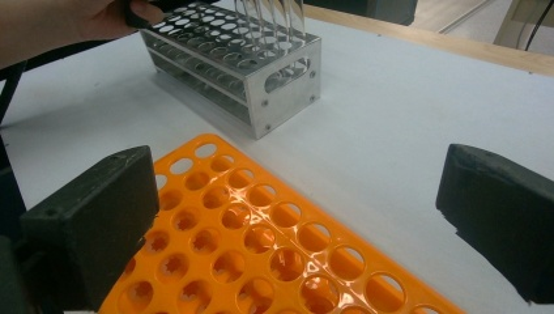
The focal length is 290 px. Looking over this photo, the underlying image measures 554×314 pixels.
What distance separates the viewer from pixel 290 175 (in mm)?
259

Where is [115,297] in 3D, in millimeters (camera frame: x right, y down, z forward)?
(-84, 73, 146)

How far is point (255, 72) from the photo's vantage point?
0.830ft

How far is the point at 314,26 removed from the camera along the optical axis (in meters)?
0.50

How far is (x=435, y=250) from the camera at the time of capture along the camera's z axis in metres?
0.20

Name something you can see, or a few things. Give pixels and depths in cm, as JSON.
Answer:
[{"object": "orange plastic rack", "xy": [261, 241], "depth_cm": 16.7}, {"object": "metal rack", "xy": [242, 62], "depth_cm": 27.1}]

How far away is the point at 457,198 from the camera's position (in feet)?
0.26

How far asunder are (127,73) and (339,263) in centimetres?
42.9

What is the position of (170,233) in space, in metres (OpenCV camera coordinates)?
(-0.064, 0.046, 0.171)

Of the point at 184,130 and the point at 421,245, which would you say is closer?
the point at 421,245

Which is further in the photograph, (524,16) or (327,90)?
(524,16)

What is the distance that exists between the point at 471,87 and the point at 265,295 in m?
0.33

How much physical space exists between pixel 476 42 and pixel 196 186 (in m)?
0.48

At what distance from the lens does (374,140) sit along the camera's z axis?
28.2 cm

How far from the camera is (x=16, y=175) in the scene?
0.30m

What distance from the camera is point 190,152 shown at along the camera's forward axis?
221 millimetres

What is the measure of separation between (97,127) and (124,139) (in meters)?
0.05

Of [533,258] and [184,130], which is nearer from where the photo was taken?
[533,258]
